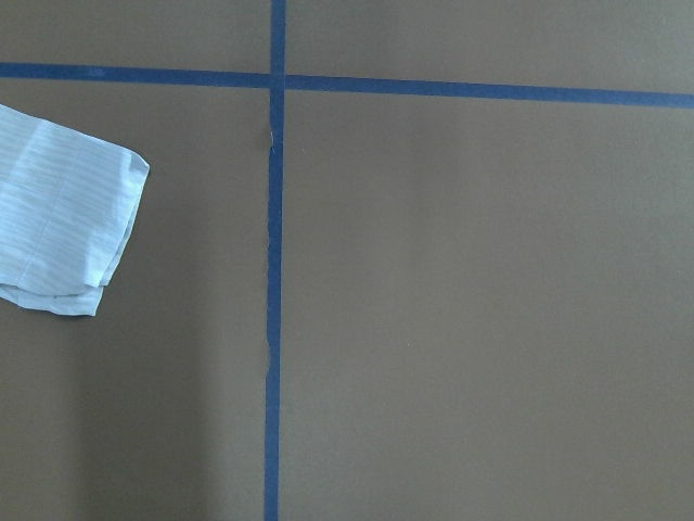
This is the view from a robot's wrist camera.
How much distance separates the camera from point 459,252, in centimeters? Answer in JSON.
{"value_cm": 36.4}
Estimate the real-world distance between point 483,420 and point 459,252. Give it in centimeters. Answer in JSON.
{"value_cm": 12.5}
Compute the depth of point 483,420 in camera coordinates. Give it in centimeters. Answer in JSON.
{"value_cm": 37.0}
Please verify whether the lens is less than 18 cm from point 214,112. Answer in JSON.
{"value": false}
